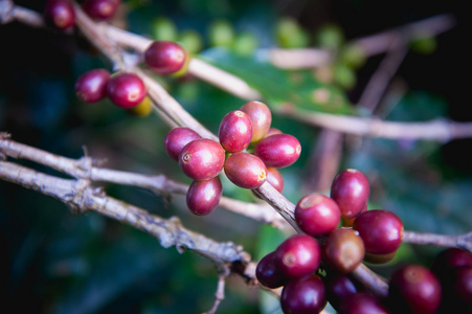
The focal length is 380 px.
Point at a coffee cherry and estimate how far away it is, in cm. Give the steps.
Location: (379, 231)
Endpoints: (359, 216), (399, 246)
Apparent span = sqrt((399 - 359)^2 + (246 - 216)^2) = 50 px
Real span ≈ 1.4 cm
Depth = focal length * real span / apparent span = 380 * 1.4 / 50 = 10.6 cm
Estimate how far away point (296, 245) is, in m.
0.10
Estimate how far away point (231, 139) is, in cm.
11.1
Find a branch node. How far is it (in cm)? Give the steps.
Location: (80, 197)
Endpoints: (75, 214), (83, 180)
Apparent span = sqrt((83 - 75)^2 + (214 - 180)^2) = 35 px
Real span ≈ 1.1 cm
Depth = focal length * real span / apparent span = 380 * 1.1 / 35 = 11.9 cm
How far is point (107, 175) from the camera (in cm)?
13.2
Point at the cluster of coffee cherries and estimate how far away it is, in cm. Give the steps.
Location: (232, 155)
Endpoints: (182, 171), (293, 136)
Apparent span = sqrt((293 - 182)^2 + (171 - 136)^2) = 116 px
Real span ≈ 3.4 cm
Depth = focal length * real span / apparent span = 380 * 3.4 / 116 = 11.1 cm
